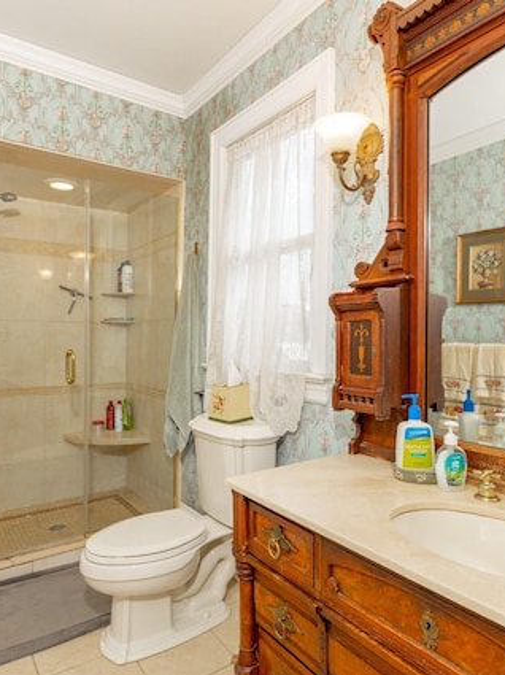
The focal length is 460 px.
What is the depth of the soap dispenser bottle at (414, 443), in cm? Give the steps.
Edges: (414, 393), (414, 483)
Actual size ~ 24.8 cm
Size in the image = 483 - 393 = 90 px
Depth = focal length * actual size / size in the image = 460 * 24.8 / 90 = 126.8 cm
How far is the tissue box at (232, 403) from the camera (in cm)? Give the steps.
Edges: (206, 410), (251, 410)
Actual size ~ 20.3 cm
Size in the image = 251 - 206 = 45 px
Depth = focal length * actual size / size in the image = 460 * 20.3 / 45 = 207.5 cm
